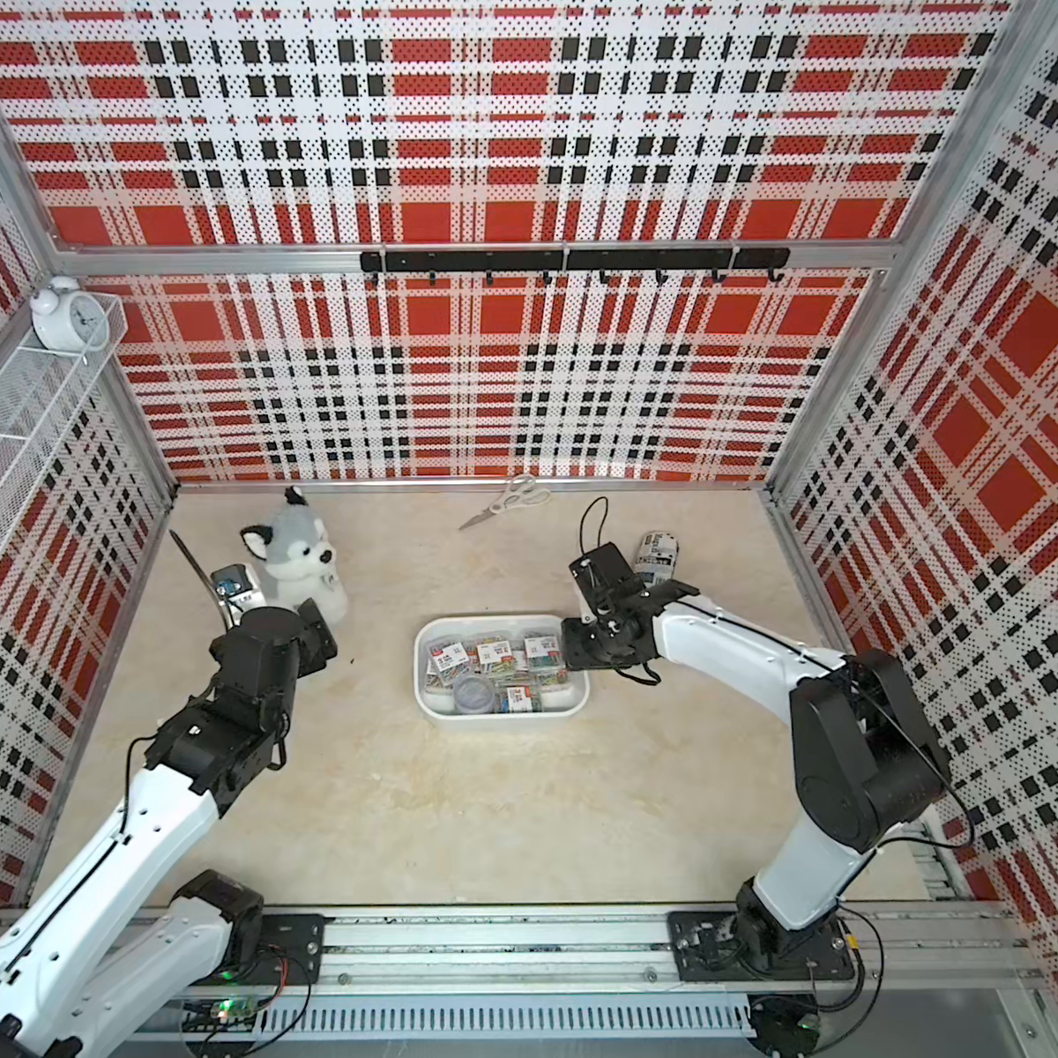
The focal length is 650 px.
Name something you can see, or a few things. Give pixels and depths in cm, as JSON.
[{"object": "black hook rail", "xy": [543, 261], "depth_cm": 90.4}, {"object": "white alarm clock", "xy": [64, 318], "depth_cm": 81.1}, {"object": "aluminium base rail", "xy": [501, 979], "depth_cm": 74.1}, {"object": "white handled scissors", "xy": [521, 489], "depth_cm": 122.6}]
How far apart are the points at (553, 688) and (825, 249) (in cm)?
73.5
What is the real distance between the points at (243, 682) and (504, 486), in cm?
78.2
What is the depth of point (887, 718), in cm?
51.2
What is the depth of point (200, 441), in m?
1.200
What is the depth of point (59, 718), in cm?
93.9
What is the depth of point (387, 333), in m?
1.044
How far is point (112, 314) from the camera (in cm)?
88.5
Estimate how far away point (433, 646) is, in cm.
95.9
